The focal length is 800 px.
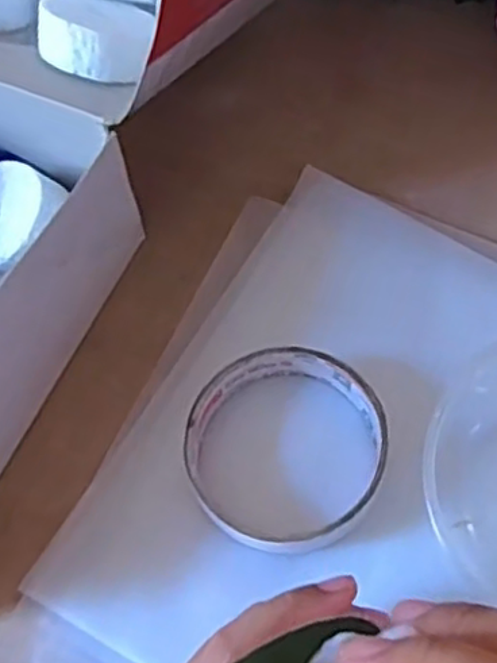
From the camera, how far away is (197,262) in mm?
378

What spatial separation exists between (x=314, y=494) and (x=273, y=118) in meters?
0.197

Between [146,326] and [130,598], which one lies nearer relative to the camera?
[130,598]

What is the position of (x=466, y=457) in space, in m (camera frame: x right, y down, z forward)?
(0.093, 0.054, 0.332)

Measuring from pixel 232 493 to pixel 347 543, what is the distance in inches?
2.08

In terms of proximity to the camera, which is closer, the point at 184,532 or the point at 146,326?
the point at 184,532

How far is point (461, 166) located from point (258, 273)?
0.125 meters

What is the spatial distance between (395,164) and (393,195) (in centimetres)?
2.1

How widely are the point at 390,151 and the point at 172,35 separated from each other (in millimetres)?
146

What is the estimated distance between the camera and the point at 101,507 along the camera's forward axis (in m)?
0.336

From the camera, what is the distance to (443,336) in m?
0.358

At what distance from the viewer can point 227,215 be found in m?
0.387

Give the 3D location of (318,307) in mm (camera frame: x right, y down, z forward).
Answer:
(33, -11, 368)

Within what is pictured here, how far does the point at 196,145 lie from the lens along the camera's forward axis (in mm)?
400

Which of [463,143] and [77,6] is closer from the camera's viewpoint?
[77,6]

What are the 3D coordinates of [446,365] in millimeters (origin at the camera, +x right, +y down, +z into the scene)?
(89, 15, 350)

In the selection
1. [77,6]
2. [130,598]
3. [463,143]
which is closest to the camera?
[130,598]

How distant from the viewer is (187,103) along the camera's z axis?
408 mm

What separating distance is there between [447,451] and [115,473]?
140mm

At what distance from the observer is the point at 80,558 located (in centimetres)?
32.7

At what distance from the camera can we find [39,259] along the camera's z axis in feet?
1.028

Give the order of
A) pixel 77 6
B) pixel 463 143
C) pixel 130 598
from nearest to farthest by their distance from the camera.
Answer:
pixel 130 598 < pixel 77 6 < pixel 463 143

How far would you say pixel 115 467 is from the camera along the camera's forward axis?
1.121 feet
